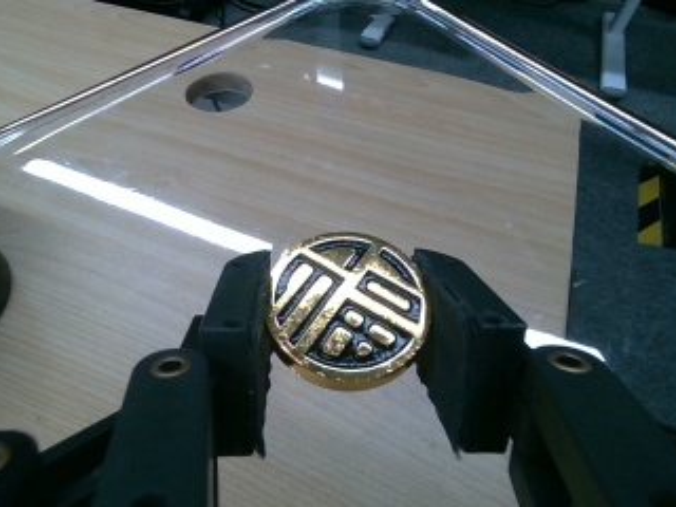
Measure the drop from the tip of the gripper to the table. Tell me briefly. The tips are 110 millimetres up.
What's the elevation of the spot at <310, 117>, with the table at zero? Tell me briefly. Its height is 0 millimetres.
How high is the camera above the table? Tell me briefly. The camera is at 204 millimetres.
